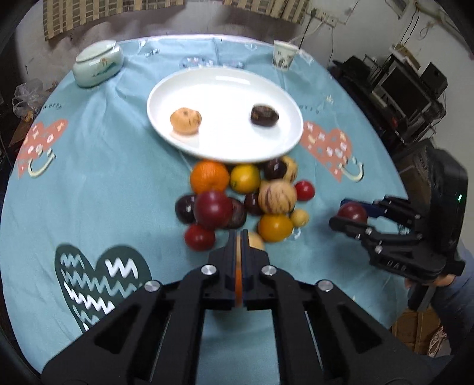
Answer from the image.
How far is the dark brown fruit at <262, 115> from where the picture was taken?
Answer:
Roughly 27.0 cm
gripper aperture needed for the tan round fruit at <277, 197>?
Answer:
Roughly 4.0 cm
